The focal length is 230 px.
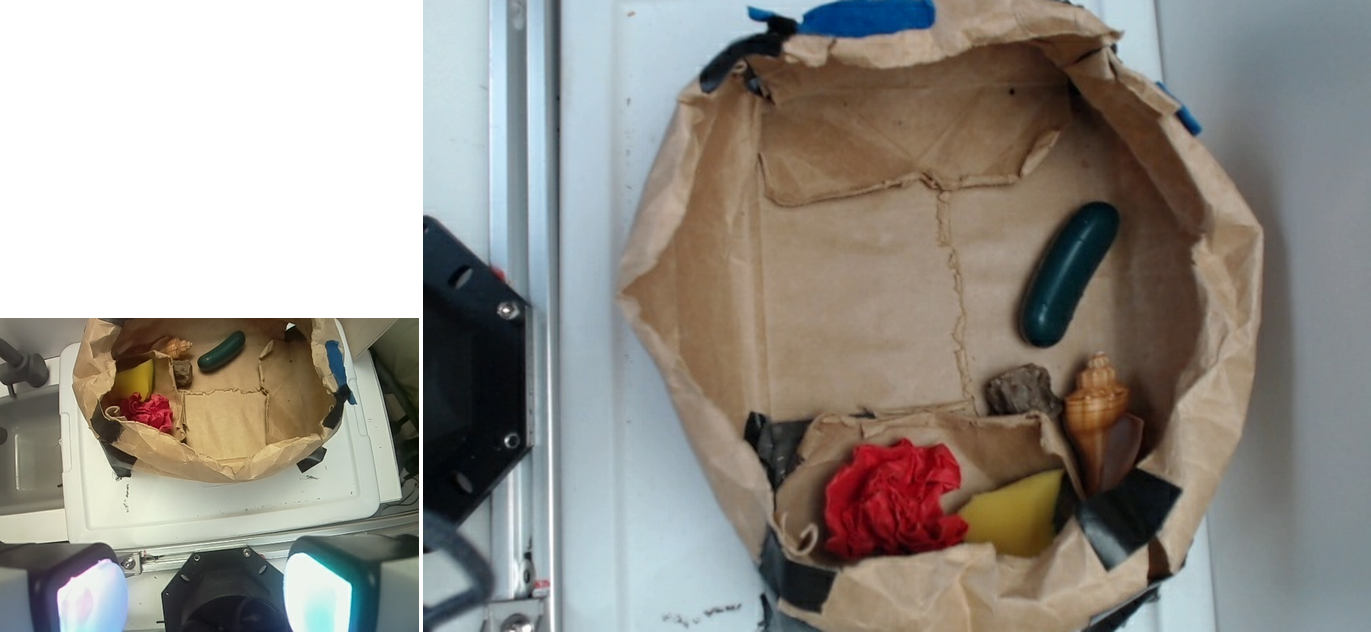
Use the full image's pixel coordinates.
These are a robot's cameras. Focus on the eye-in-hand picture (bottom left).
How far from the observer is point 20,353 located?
0.269 metres

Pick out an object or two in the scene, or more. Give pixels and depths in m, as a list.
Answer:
- grey plastic utility sink (22,460): 0.342 m
- dark faucet (19,365): 0.269 m

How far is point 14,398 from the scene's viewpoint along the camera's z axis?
0.306 m

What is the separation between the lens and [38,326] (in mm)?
260

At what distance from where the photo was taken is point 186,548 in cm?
28.1

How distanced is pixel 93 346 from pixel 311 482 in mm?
288

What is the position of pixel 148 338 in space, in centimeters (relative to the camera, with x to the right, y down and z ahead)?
(-8.0, -18.2, 28.9)

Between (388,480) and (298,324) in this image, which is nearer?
(298,324)

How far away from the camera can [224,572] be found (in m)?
0.244

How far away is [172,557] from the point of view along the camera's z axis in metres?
0.279

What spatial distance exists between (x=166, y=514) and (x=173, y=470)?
116 mm

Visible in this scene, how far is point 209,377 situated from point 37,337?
0.814ft

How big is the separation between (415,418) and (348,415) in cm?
12.6

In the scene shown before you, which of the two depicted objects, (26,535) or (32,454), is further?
(32,454)

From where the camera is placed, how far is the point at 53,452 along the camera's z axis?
0.347 metres

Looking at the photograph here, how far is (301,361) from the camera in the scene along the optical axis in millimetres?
297

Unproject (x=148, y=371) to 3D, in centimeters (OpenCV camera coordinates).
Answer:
(-7.3, -12.3, 26.2)

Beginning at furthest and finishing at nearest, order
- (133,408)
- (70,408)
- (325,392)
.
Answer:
(70,408)
(133,408)
(325,392)
